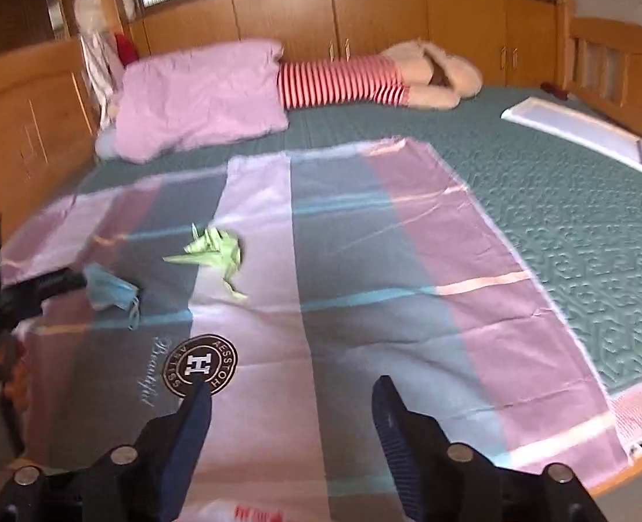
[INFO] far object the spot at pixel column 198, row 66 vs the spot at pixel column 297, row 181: spot at pixel column 198, row 66
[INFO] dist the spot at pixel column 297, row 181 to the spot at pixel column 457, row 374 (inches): 17.5
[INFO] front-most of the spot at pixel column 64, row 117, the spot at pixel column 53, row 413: spot at pixel column 53, row 413
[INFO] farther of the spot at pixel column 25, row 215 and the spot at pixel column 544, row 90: spot at pixel column 544, row 90
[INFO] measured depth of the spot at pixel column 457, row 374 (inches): 12.0
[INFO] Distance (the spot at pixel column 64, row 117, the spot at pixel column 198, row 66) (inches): 17.4
